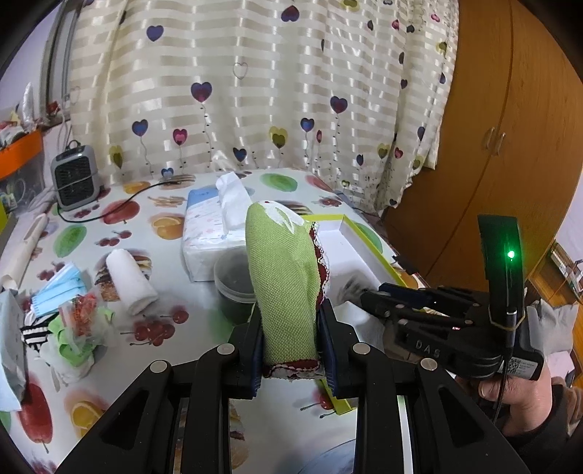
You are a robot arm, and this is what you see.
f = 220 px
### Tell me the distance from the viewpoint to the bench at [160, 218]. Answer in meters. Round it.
0.35 meters

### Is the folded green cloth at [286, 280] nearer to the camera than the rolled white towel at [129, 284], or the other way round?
the folded green cloth

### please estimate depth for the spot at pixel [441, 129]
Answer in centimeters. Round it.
72 centimeters

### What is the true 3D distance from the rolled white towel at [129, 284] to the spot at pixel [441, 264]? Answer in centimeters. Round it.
109 centimeters

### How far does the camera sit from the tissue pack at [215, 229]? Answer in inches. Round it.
9 inches

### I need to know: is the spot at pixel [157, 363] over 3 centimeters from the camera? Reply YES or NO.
YES

